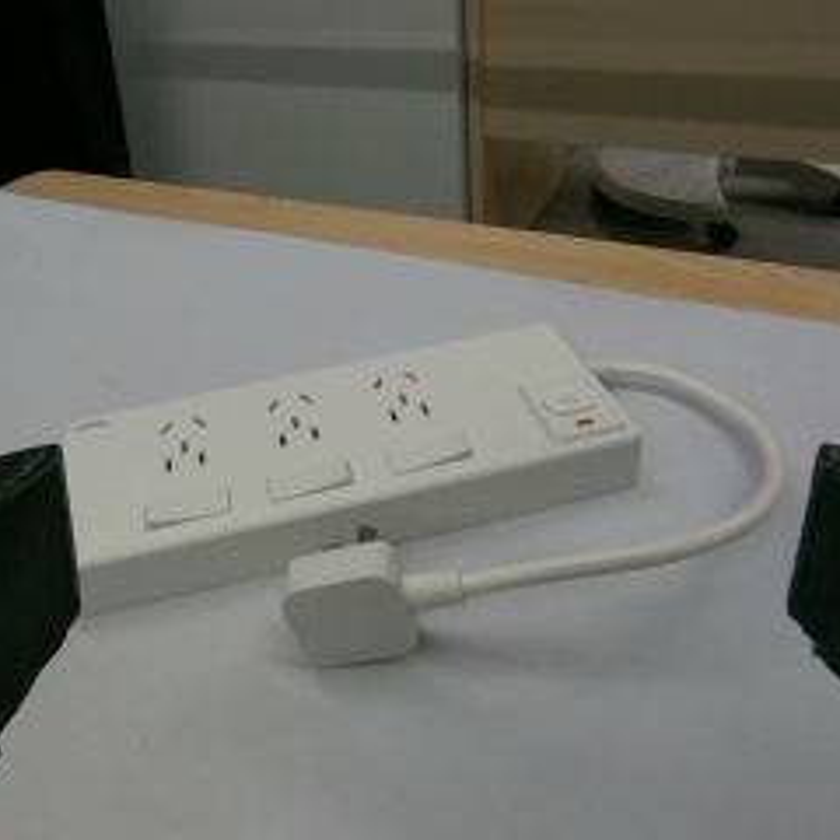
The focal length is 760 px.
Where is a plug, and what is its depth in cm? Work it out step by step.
Location: (344, 603)
Endpoints: (289, 617), (402, 595)
Apparent size = √((402 − 289)² + (617 − 595)²) = 115 px
Physical size ≈ 3.5 cm
Distance from the camera = focal length × physical size ÷ apparent size = 760 × 3.5 ÷ 115 = 23.1 cm
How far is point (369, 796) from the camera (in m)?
0.204
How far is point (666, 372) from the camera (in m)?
0.325
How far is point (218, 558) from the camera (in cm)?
26.1
